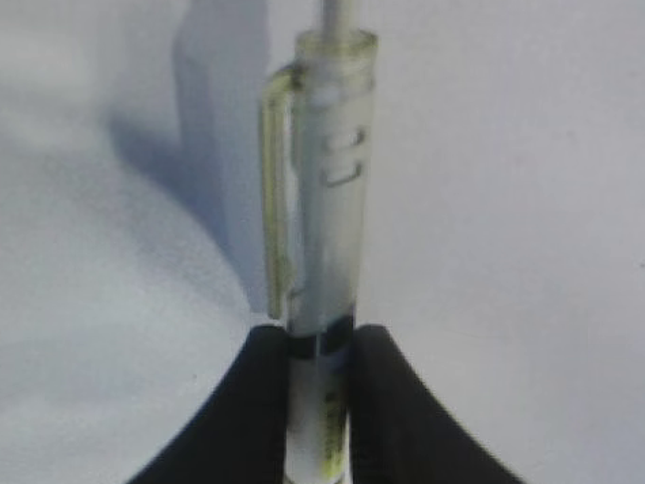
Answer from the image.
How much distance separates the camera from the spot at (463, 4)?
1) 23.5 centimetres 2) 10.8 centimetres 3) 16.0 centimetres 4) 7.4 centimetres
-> 2)
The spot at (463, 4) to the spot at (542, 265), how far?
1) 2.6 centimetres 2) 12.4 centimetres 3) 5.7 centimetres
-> 3)
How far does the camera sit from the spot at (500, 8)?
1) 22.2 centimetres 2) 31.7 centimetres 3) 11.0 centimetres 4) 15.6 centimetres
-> 3)
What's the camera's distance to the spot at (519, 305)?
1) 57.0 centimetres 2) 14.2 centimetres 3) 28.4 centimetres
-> 2)
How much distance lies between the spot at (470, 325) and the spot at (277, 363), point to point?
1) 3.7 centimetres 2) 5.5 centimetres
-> 2)
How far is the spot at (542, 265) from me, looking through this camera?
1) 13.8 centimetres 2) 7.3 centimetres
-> 1)
